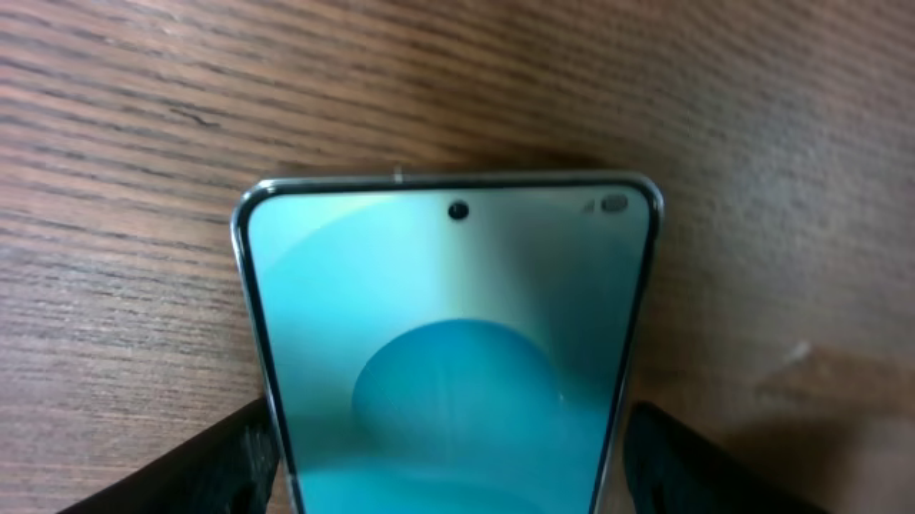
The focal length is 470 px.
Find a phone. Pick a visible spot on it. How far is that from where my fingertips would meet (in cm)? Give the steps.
Where the fingertips would meet: pixel (453, 422), depth: about 9.5 cm
Phone: pixel (443, 287), depth: about 7.7 cm
Ahead = object depth - fingertip depth = 7.7 - 9.5 = -1.8 cm
Right of the fingertips: about -0.1 cm
Down from the fingertips: about -2.9 cm
Straight-line distance = sqrt(ahead^2 + right^2 + down^2) = sqrt((-1.8)^2 + (-0.1)^2 + (-2.9)^2) = 3.4 cm
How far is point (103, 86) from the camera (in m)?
0.066
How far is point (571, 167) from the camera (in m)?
0.082
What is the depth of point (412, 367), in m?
0.081
